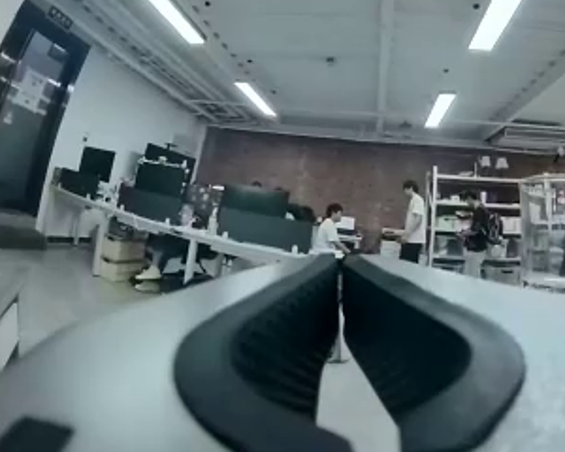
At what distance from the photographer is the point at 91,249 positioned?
3.923 meters

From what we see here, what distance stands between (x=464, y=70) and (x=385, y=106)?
1.385 m

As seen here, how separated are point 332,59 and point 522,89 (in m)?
2.623

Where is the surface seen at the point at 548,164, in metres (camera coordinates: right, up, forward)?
(4.569, 0.679, 3.608)

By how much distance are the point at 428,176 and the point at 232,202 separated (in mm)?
3428

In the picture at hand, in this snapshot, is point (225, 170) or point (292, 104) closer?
point (292, 104)

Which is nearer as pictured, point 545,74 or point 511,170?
point 545,74

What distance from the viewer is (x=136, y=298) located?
2838 mm

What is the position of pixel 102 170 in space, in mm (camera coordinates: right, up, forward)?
(-2155, 518, 3222)

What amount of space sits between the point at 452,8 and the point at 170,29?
10.350 feet

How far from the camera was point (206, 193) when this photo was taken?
9.180 ft

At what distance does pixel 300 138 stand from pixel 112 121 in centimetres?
311.6

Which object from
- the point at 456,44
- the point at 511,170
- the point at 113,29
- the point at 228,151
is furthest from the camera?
the point at 228,151

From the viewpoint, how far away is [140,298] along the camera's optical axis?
9.373 feet

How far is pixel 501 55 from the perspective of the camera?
2.033 meters

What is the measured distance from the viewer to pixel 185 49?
3266mm

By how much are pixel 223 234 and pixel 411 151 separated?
3496 mm

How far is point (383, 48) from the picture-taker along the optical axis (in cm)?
217.7

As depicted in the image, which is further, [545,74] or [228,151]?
[228,151]

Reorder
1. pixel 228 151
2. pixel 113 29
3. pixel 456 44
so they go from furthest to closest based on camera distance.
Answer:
pixel 228 151
pixel 113 29
pixel 456 44

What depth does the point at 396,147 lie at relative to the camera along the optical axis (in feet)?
14.641

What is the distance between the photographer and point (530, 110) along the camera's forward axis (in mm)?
3063

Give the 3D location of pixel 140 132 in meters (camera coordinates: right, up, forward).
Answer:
(-2.457, 1.414, 4.547)
